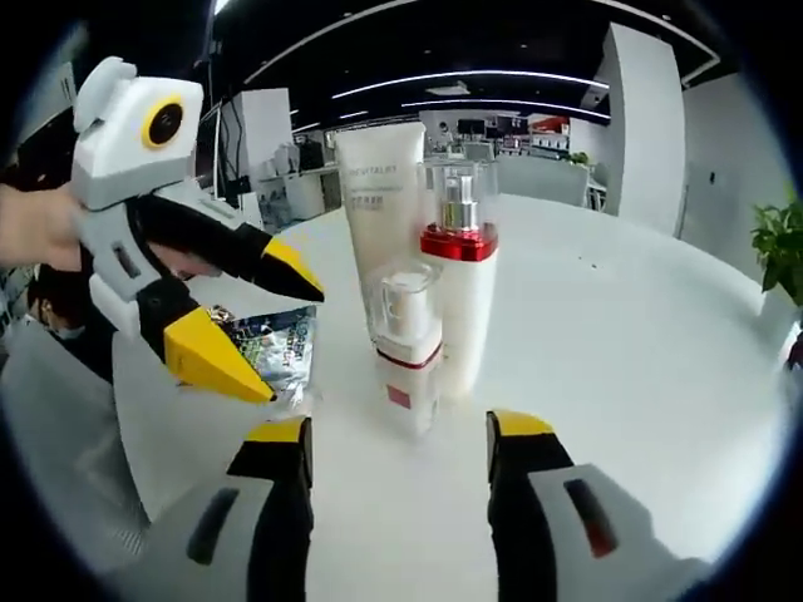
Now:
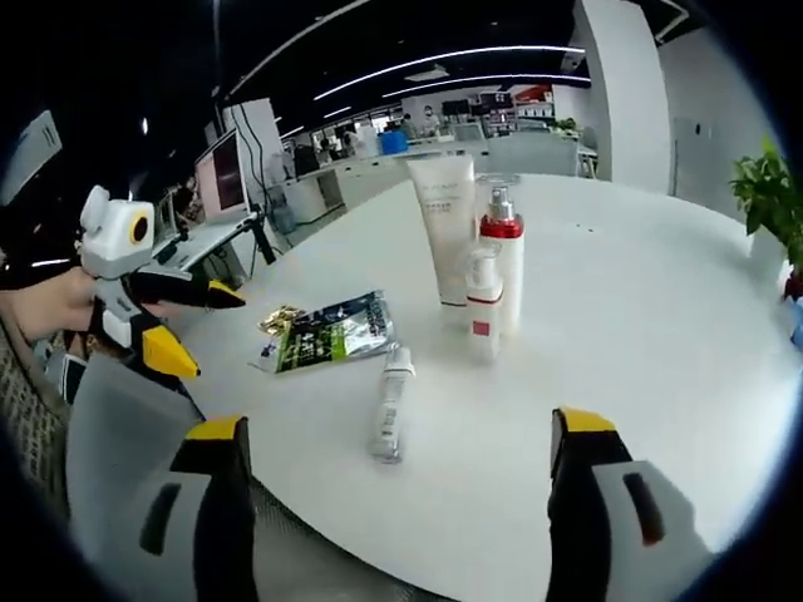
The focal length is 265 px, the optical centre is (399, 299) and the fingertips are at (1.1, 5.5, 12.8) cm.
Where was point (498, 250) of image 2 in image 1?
[436, 276]
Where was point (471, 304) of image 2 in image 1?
[385, 360]
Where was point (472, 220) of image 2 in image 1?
[413, 225]
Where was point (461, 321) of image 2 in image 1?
[383, 375]
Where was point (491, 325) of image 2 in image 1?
[413, 395]
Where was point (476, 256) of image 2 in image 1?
[392, 287]
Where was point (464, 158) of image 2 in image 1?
[414, 130]
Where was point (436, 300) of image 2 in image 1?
[366, 333]
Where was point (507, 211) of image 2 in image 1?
[469, 214]
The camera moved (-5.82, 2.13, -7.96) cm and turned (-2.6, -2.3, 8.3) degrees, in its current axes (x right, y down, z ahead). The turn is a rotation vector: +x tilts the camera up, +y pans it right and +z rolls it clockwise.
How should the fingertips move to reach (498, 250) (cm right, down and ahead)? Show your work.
In image 1: (436, 276)
Lens distortion: too large to triangulate
Depth ≈ 20.8 cm
Right of the camera ≈ 8.3 cm
Down from the camera ≈ -4.1 cm
Offset = (right, down, depth) − fingertips = (8.3, -4.1, 20.8) − (1.1, 5.5, 12.8) = (7.2, -9.6, 8.0) cm
If I closed now, would that point be between the fingertips? no
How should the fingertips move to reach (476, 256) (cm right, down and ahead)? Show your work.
In image 1: (392, 287)
Lens distortion: small
With the camera's turn undone = (392, 287) rotated by (2.6, 2.3, -8.3) degrees = (400, 275)
Shift in x = 400 − 476 = -76 px
Pixels from centre = 400 − 399 = 1 px
Depth = (focal length × move right − pixels from centre × move ahead) ÷ shift = (265 × (-5.82) − 1 × (-7.96)) ÷ (-76) = (-1542.3 − (-7.96)) ÷ (-76) = -1534.34 ÷ (-76) = 20.2 cm
Right of the camera ≈ 6.1 cm
Down from the camera ≈ -3.4 cm
Offset = (right, down, depth) − fingertips = (6.1, -3.4, 20.2) − (1.1, 5.5, 12.8) = (5.0, -8.9, 7.4) cm
If I closed now, would that point be between the fingertips? no
